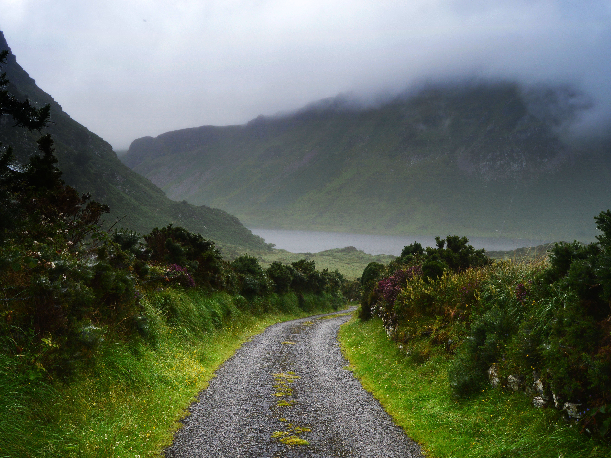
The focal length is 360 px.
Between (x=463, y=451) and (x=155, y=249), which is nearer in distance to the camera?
(x=463, y=451)

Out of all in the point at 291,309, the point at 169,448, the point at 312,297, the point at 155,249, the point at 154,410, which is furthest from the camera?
the point at 312,297

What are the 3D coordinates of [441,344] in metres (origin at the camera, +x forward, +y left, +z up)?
(9.99, -3.78, -3.22)

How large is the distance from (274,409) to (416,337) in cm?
549

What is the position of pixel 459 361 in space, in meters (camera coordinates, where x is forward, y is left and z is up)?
(7.95, -3.41, -2.94)

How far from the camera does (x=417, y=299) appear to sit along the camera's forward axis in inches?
492

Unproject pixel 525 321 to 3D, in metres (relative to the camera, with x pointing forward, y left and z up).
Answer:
(7.03, -4.31, -1.81)

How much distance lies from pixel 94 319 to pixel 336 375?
657 centimetres

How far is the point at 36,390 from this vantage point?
539 centimetres

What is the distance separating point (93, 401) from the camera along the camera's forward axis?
20.7 feet

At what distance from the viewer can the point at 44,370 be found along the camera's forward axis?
5.61 meters

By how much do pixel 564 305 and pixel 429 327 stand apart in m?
4.87

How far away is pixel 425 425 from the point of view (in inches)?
263

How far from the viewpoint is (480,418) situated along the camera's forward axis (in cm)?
633

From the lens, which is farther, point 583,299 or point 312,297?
point 312,297

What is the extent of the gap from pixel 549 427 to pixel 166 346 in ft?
30.8

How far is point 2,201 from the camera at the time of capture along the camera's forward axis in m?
4.51

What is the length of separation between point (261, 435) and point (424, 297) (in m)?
7.85

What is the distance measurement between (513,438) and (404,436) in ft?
5.87

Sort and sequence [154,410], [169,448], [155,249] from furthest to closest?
[155,249]
[154,410]
[169,448]

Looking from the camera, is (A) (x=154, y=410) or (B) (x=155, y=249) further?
(B) (x=155, y=249)

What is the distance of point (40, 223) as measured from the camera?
28.7ft

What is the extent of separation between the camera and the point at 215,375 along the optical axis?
10.3 m
